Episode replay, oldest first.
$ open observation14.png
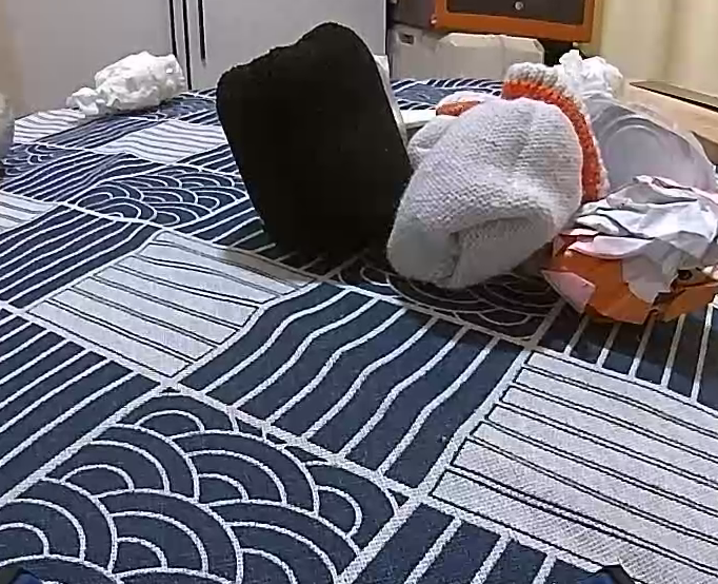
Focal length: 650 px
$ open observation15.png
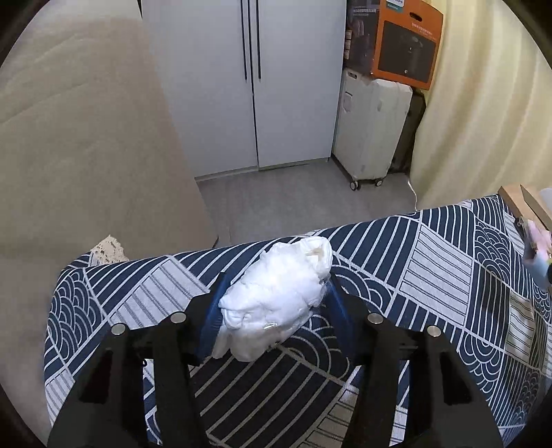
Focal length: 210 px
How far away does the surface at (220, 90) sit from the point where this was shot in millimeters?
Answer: I'd say 922mm.
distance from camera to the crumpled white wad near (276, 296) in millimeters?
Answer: Around 88mm.
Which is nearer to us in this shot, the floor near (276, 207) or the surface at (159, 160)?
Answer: The surface at (159, 160) is nearer.
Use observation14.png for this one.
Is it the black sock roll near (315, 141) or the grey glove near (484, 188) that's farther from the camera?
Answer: I'd go with the black sock roll.
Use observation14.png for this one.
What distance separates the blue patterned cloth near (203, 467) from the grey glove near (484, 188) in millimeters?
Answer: The distance is about 108mm.
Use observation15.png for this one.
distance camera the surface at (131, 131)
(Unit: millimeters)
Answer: The camera is 323mm from the surface at (131, 131).
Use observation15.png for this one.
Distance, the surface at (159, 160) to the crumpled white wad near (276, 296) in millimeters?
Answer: Best guess: 517mm.
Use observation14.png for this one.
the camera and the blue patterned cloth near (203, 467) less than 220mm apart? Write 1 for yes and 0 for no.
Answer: 1
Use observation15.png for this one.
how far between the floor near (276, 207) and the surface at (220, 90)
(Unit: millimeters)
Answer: ~734mm
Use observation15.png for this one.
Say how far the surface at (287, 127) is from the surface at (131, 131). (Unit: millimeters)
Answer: Estimated: 1033mm.
